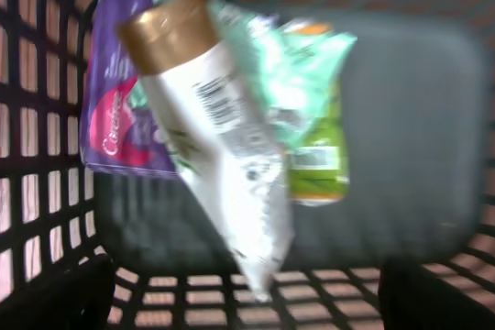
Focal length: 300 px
Is the purple pack located at the right of the gripper, in this picture? True or false?
Answer: False.
how much further does the gripper need to advance to be level with the purple pack
Use inches.
Answer: 4.4 inches.
